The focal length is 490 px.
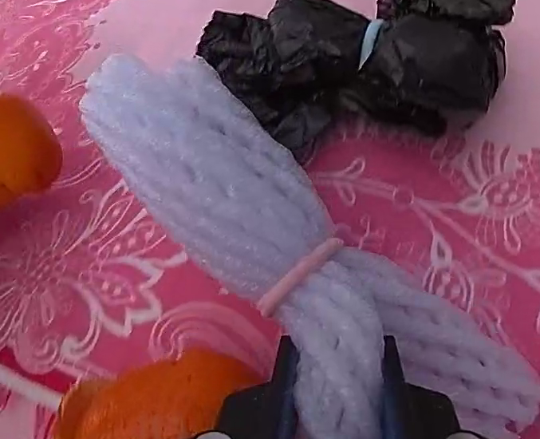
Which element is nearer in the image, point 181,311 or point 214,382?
point 214,382

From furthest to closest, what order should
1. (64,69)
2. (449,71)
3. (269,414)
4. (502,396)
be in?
(64,69)
(449,71)
(502,396)
(269,414)

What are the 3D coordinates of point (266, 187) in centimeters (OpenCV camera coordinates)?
(-0.1, -0.8, 11.9)

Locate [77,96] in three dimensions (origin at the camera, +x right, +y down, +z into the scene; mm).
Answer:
(-90, -56, 209)

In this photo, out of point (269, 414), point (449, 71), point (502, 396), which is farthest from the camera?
point (449, 71)

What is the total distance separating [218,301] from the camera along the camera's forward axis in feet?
0.496

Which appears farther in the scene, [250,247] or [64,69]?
[64,69]

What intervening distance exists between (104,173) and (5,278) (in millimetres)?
56

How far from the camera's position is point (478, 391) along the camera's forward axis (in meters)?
0.111

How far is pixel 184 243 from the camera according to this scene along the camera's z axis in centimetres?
12.5

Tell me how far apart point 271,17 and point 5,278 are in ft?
0.460

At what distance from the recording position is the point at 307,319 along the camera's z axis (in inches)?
4.32

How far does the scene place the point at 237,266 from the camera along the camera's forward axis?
11.9 centimetres

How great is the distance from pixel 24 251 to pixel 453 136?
16.6 centimetres

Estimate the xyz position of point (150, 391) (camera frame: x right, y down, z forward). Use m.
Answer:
(-0.030, 0.041, 0.112)

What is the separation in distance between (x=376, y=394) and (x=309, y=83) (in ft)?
0.355

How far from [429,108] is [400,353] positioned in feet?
0.271

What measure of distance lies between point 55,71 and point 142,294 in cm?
13.4

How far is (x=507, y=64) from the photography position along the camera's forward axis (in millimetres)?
178

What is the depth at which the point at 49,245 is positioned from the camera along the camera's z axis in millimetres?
172

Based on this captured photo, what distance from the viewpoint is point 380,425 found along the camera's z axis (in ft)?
0.311

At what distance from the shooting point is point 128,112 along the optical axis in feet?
0.401

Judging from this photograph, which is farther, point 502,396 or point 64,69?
point 64,69
